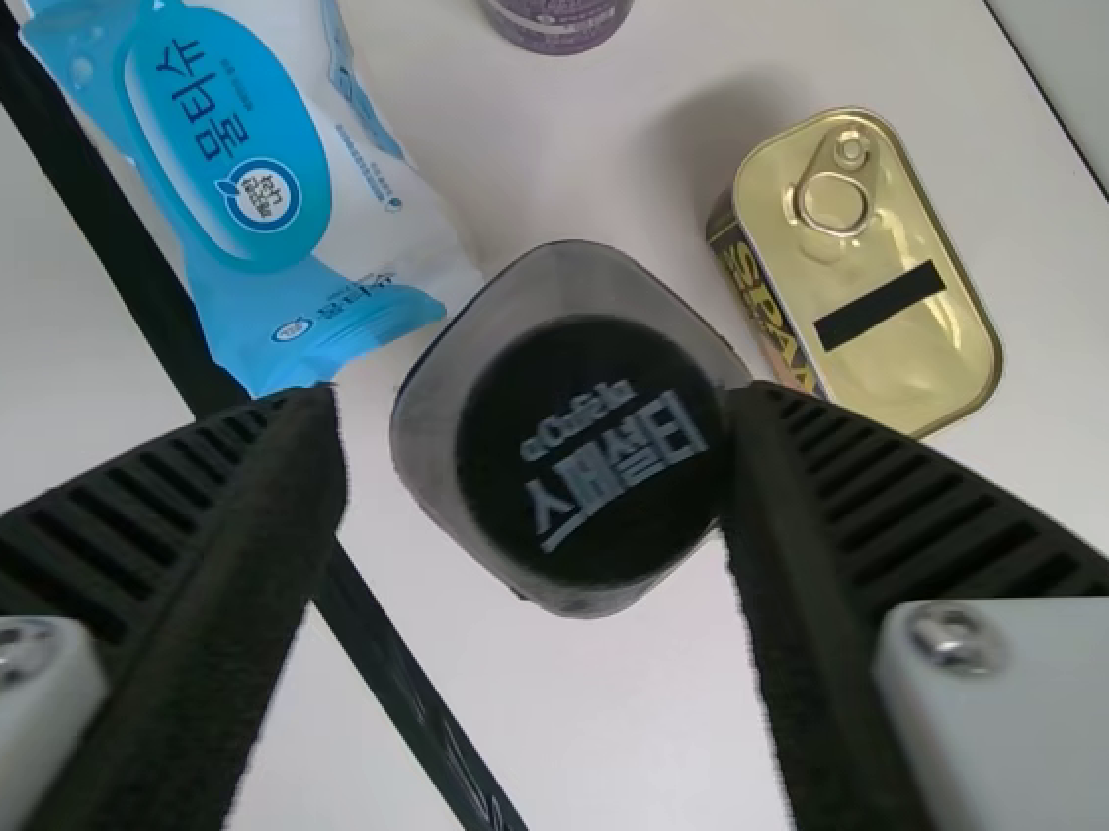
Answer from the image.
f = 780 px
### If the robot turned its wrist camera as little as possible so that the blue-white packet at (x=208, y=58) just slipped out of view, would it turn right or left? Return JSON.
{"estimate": "right"}

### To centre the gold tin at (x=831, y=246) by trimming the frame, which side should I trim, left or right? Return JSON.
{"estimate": "left"}

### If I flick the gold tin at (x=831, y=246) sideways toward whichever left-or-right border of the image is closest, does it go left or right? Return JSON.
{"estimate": "right"}

